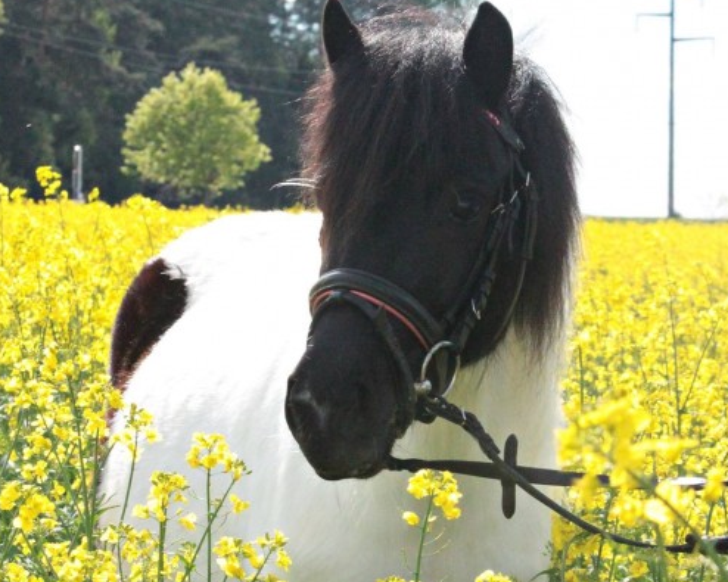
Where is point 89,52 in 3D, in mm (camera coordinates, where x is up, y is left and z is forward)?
(10251, 11800, 56219)

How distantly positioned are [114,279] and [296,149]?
174 inches

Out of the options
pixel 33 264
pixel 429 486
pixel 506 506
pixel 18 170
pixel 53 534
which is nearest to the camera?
pixel 429 486

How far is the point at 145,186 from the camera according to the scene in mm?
61016

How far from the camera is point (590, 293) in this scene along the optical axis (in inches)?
262

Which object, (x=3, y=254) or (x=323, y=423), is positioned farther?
(x=3, y=254)

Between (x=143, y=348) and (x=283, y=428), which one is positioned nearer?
(x=283, y=428)

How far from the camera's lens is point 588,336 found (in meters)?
4.21

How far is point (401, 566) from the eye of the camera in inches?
112

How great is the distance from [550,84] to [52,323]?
2.66 meters

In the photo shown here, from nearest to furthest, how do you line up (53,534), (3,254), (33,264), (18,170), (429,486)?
(429,486), (53,534), (33,264), (3,254), (18,170)

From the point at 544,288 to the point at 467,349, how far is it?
26cm

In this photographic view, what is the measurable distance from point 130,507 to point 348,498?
1.24 meters

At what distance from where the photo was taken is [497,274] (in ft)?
9.11

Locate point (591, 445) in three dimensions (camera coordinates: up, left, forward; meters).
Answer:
(-0.14, -0.20, 1.18)

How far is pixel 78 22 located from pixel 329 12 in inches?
2216

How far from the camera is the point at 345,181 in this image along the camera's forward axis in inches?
105

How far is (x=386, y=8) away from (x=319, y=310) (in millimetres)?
1205

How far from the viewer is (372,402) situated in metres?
2.43

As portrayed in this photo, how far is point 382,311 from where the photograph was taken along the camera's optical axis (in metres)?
2.47

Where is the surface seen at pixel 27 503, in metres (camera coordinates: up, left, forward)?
(-0.40, 0.63, 2.46)

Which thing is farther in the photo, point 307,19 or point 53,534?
point 307,19

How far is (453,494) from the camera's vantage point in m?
2.32
